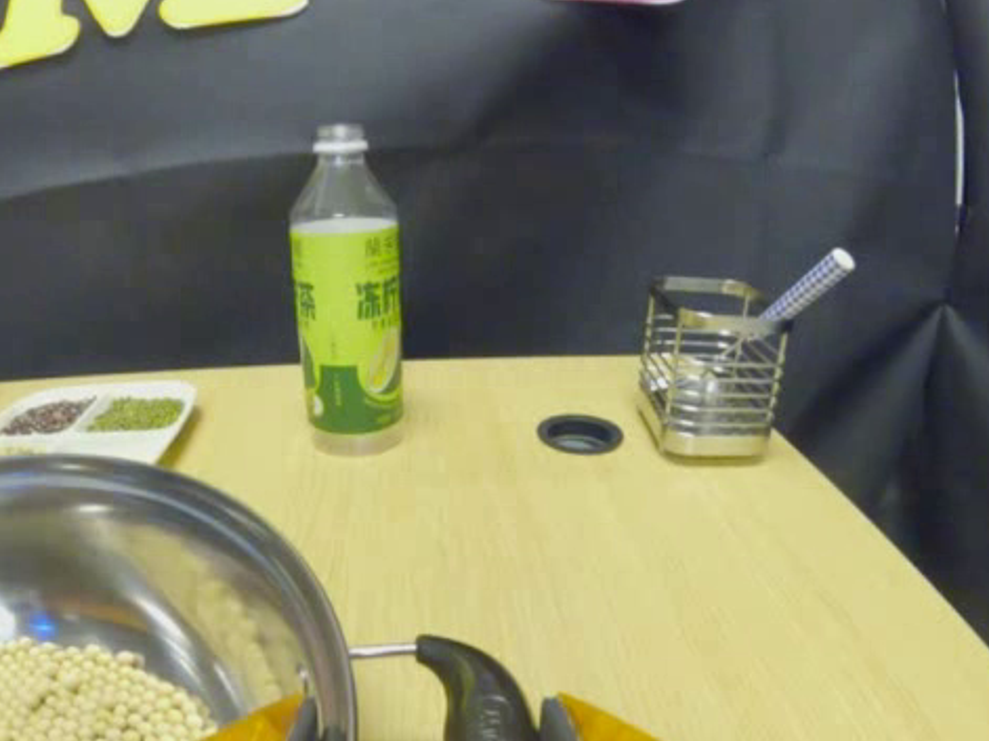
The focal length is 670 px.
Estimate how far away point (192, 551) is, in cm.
21.4
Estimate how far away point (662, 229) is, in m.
0.61
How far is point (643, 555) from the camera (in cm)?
30.3
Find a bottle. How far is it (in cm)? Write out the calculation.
Location: (345, 215)
Endpoints: (294, 291), (399, 287)
Size in pixels = sqrt((399 - 294)**2 + (291 - 287)**2) = 105 px
Real size ~ 5.9 cm
Depth = focal length * real size / size in pixels = 670 * 5.9 / 105 = 37.6 cm
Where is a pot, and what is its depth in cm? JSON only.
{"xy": [74, 551], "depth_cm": 22.9}
